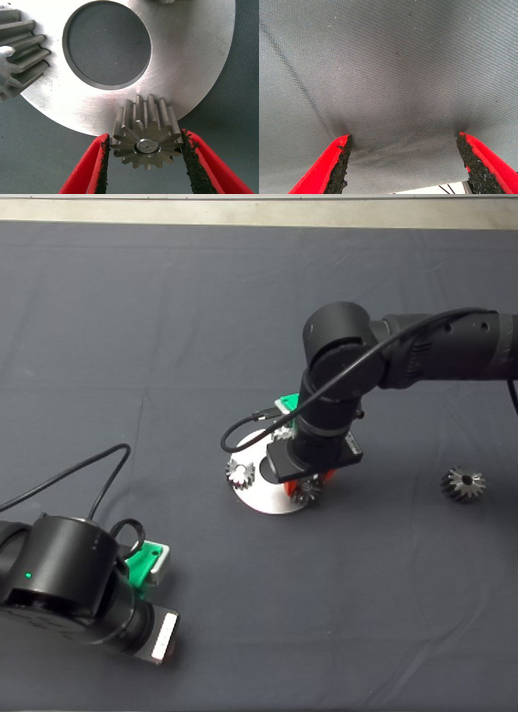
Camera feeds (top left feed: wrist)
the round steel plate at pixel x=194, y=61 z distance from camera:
9.1 centimetres.
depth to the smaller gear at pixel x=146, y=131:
8.3 centimetres.
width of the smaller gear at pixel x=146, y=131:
3.9 centimetres.
